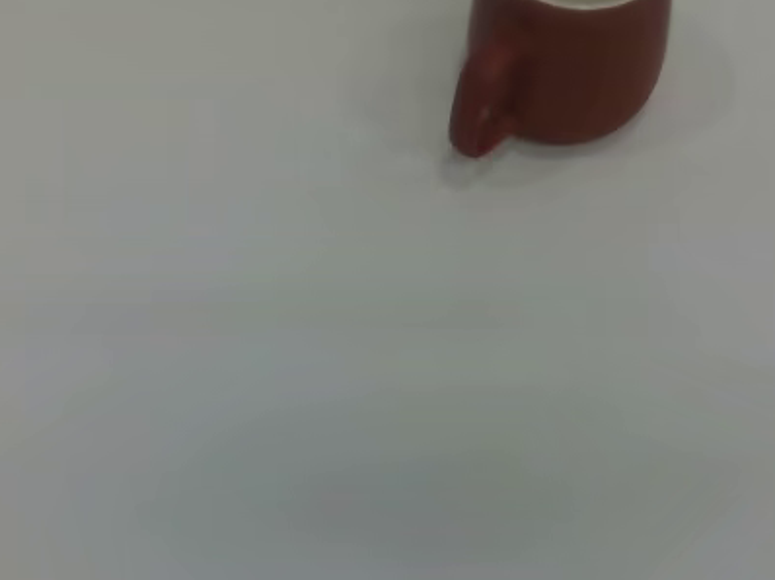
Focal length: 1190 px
would the pink handle located at (483, 121) be more than 0.04 m across
(yes/no) Answer: no
How long is the pink handle located at (483, 121) in reality? No need to be exact. Answer: 0.05 m
How far back from the lens is the pink handle located at (483, 121)? No need to be exact. Answer: 0.55 m
